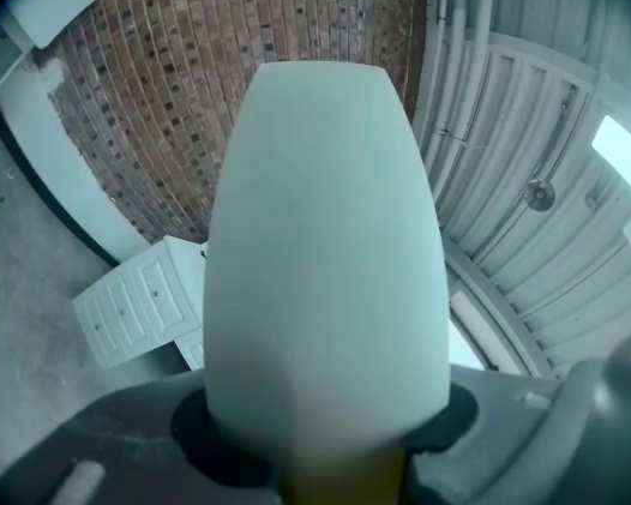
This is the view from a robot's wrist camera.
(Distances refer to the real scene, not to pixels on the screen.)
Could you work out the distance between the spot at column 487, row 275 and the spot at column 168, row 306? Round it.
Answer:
The real-world distance between the spot at column 487, row 275 and the spot at column 168, row 306 is approximately 8 ft.
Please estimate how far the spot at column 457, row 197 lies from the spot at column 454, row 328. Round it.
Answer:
In the real scene, the spot at column 457, row 197 and the spot at column 454, row 328 are separated by 4 ft, point to point.
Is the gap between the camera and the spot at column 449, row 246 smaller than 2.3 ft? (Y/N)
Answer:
N
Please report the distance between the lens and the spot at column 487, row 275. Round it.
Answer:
The distance from the camera to the spot at column 487, row 275 is 5 ft.
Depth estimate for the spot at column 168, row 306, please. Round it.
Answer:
The spot at column 168, row 306 lies at roughly 2 ft from the camera.
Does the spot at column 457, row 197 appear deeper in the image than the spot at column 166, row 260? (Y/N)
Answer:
Y
